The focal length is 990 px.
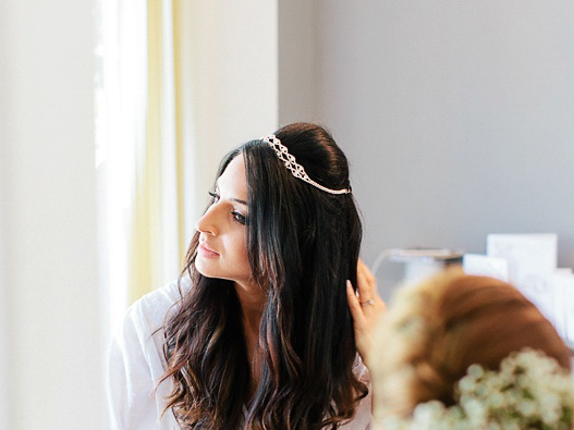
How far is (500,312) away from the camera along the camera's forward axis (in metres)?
1.00

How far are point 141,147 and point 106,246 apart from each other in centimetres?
40

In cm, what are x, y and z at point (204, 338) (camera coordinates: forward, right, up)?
(211, -18, -26)

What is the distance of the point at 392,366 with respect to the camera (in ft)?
3.27

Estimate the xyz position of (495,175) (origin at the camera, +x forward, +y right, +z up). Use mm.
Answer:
(3511, 722, 135)

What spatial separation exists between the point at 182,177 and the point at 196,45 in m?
0.45

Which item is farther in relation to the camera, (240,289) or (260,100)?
(260,100)

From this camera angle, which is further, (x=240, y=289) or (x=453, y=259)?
(x=453, y=259)

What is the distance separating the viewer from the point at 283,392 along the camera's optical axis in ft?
6.58

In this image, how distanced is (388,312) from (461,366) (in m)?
0.12

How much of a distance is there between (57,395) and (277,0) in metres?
2.81

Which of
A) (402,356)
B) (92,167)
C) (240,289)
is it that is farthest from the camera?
(240,289)

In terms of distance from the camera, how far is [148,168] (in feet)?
10.2

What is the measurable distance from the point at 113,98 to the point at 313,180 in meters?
1.06

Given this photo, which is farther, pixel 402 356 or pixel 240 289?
pixel 240 289

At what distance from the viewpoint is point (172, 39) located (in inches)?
128

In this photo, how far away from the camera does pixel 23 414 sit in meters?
0.64

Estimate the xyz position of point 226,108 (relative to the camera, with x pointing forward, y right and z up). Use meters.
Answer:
(3.39, -0.21, 0.36)

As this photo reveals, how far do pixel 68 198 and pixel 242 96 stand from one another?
2.72m

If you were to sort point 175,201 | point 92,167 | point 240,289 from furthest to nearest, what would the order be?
point 175,201 > point 240,289 > point 92,167

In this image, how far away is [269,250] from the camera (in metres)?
2.01

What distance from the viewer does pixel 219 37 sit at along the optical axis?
3.40 m

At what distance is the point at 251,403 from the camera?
2.05m
